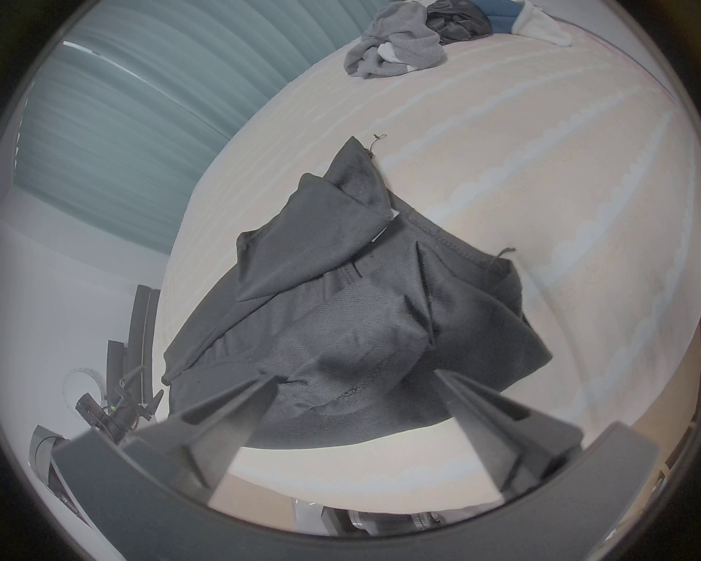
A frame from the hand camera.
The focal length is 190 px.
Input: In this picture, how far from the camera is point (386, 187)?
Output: 6.0 inches
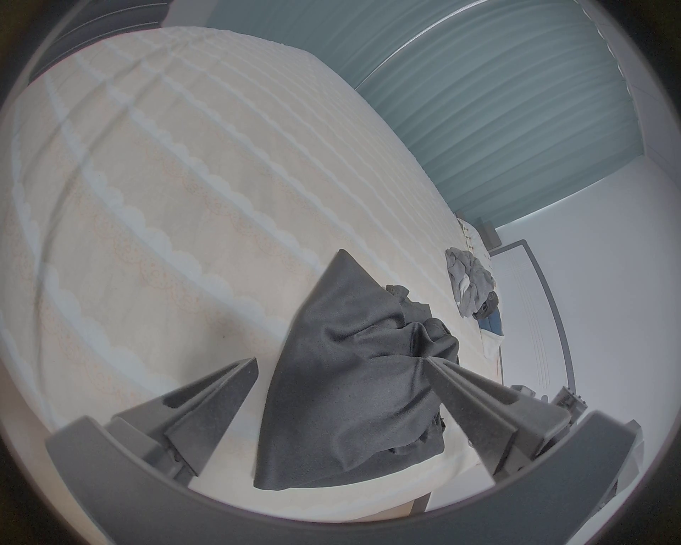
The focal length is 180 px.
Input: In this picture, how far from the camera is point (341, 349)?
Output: 5.9 inches
